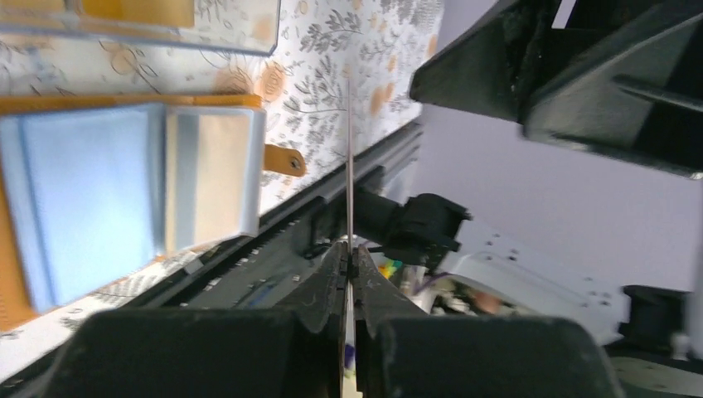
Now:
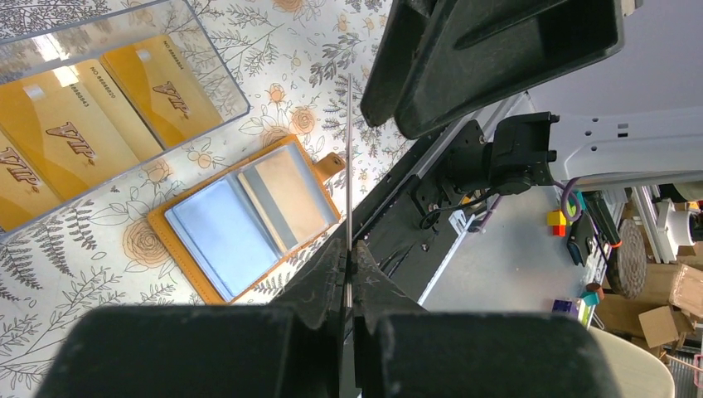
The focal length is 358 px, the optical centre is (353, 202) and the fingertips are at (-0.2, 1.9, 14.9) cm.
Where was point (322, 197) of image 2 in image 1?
[253, 193]
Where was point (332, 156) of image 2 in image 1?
[293, 154]
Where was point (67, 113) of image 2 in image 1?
out of view
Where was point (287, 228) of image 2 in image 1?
[191, 219]
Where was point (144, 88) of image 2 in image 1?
out of view
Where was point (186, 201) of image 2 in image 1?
[60, 117]
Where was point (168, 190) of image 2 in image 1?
[26, 74]
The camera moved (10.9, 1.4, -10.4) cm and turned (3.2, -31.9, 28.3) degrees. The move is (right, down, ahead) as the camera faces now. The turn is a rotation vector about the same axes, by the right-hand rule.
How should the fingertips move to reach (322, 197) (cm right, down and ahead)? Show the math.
In image 1: (253, 193)
Lens distortion: small
Without the rotation = (253, 193) rotated by (-3.2, 31.9, -28.3) degrees = (462, 212)
Disparity in x = 462 - 322 = 140 px
Pixels from centre = 462 - 353 = 109 px
Depth = (focal length × move right - pixels from centre × move ahead) / disparity = (358 × 10.9 - 109 × (-10.4)) / 140 = (3902.2 - (-1133.6)) / 140 = 5035.8 / 140 = 36.0 cm
Right of the camera = (x - centre x) × depth / focal length = (322 - 353) × 36.0 / 358 = -3.1 cm
Down from the camera = (y - centre y) × depth / focal length = (197 - 202) × 36.0 / 358 = -0.5 cm
From the fingertips = (right, down, depth) - fingertips = (-3.1, -0.5, 36.0) - (-0.2, 1.9, 14.9) = (-2.9, -2.4, 21.1) cm
Between the fingers? no
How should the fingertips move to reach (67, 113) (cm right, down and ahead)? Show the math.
In image 1: out of view, so can't triangulate
Depth ≈ 24.8 cm
Right of the camera ≈ -20.1 cm
Down from the camera ≈ -6.3 cm
From the fingertips = (right, down, depth) - fingertips = (-20.1, -6.3, 24.8) - (-0.2, 1.9, 14.9) = (-19.9, -8.2, 9.9) cm
Between the fingers? no
